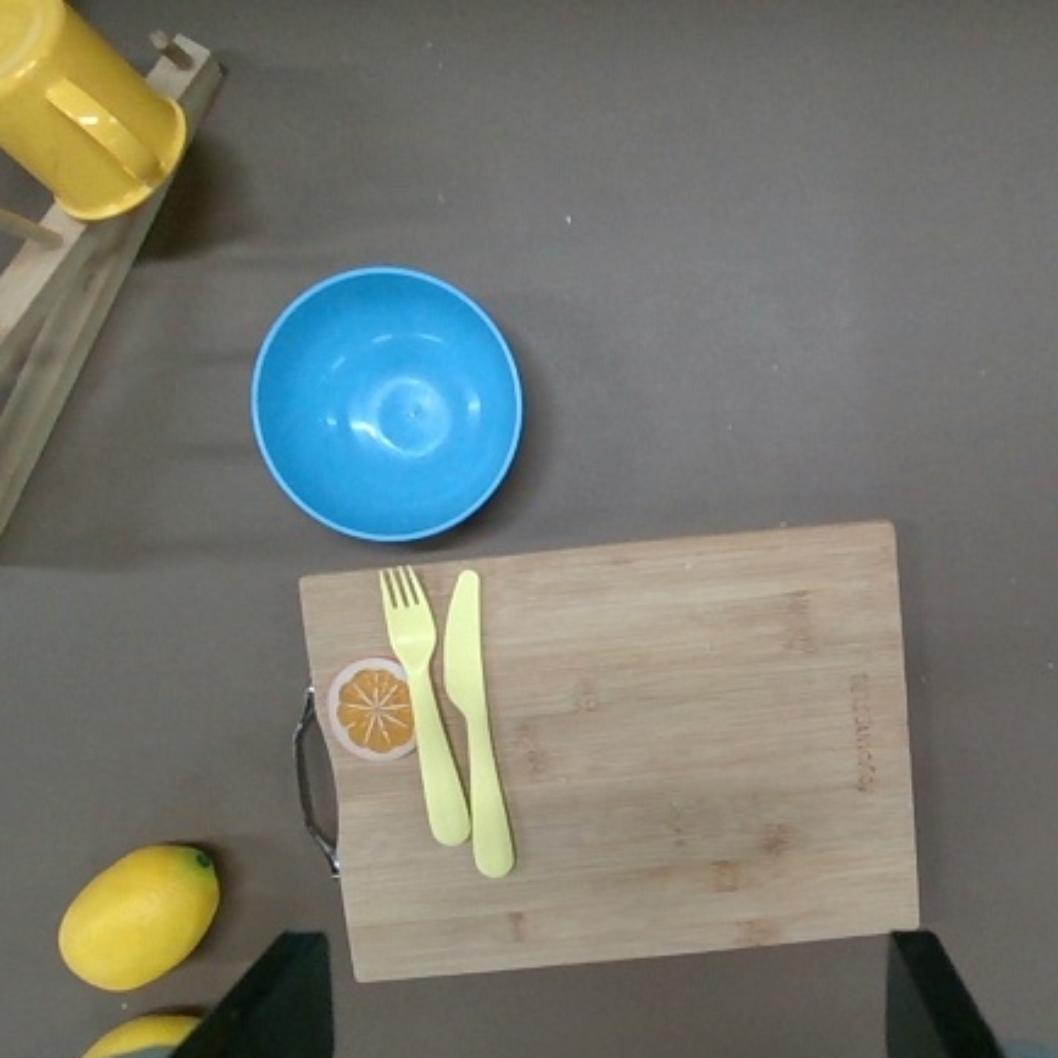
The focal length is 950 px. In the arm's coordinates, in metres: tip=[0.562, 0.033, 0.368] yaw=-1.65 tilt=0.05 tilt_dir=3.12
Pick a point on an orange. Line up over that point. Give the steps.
Orange: at (366, 705)
Going straight down, the gripper lands at: (650, 618)
Error right in the picture ≈ -0.158 m
Error up in the picture ≈ -0.045 m
Picture right, in the arm's axes = (cos(yaw), sin(yaw)) = (cos(-1.65), sin(-1.65)) = (-0.079, -0.997)
Picture up, in the arm's axes = (-sin(yaw), cos(yaw)) = (0.997, -0.079)
Move = error right · picture right + error up · picture up = -0.158 · (-0.079, -0.997) + (-0.045) · (0.997, -0.079) = (-0.032, 0.161) m
New position = tip + move = (0.562, 0.033) + (-0.032, 0.161) = (0.530, 0.194) m
Length of the move = √((-0.032)² + 0.161²) = 0.164 m
Lined up before the move (within 0.02 m)? 0.164 ≥ 0.02, so no
